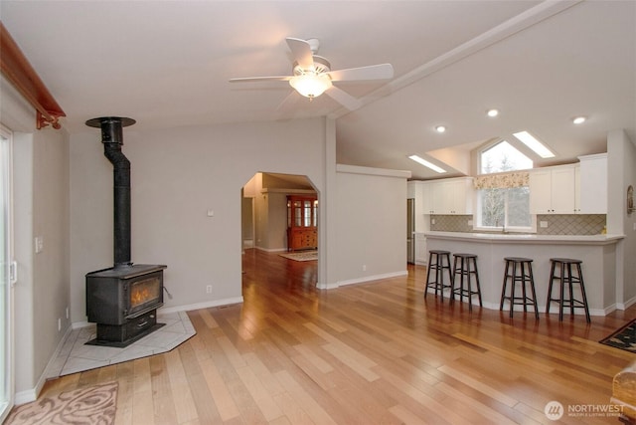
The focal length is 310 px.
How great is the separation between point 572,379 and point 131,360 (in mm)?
3948

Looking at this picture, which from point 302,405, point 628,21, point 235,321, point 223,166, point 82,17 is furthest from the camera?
point 223,166

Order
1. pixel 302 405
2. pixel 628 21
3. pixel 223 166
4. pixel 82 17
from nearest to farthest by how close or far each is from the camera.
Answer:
pixel 82 17, pixel 302 405, pixel 628 21, pixel 223 166

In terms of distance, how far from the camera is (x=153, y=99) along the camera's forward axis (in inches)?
117

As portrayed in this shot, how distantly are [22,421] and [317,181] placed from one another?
463cm

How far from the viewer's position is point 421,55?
3375 millimetres

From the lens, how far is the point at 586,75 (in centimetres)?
354

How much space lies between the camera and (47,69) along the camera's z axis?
205 centimetres

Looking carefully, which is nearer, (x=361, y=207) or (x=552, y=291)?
(x=552, y=291)

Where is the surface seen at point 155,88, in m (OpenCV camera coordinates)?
(-1.44, -1.10, 2.72)

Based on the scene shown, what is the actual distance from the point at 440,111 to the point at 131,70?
4.33m

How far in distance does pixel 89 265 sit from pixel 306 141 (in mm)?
3742

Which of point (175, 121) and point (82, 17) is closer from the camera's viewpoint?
point (82, 17)

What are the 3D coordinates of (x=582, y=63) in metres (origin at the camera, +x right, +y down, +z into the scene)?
(2.91, -1.64, 3.37)

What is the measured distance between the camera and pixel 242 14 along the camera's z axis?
75.2 inches

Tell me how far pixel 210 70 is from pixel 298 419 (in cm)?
278

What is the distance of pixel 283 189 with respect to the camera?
35.8 ft

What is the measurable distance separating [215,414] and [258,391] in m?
0.37

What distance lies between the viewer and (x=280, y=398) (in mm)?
2346

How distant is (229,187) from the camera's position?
4.78 meters

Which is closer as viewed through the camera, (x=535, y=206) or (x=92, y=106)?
(x=92, y=106)

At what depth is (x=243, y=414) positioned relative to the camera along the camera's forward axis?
7.11ft

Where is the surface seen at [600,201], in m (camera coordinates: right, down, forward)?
(4.52, -0.17, 4.90)
